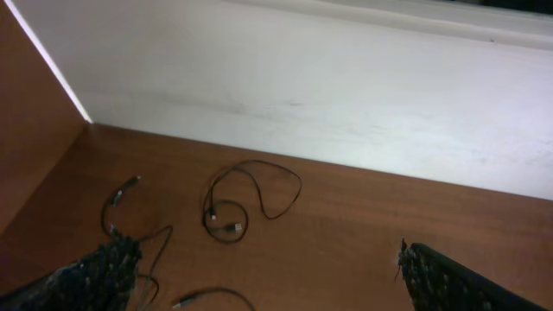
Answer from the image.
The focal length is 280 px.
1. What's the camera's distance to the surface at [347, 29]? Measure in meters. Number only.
0.450
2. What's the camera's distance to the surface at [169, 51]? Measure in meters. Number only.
0.527
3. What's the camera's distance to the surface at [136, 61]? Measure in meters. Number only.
0.558
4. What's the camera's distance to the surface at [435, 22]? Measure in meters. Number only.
0.424
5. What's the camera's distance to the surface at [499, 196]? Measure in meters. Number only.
0.708
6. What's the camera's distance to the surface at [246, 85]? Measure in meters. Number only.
0.569
